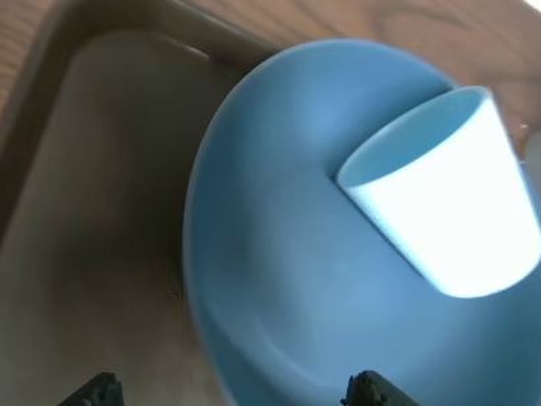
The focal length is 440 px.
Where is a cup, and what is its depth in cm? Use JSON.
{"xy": [431, 178], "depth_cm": 19.3}
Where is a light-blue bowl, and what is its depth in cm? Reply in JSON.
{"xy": [318, 310], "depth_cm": 22.1}
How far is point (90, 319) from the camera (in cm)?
17.8
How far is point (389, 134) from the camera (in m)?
0.230
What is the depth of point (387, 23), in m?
0.293
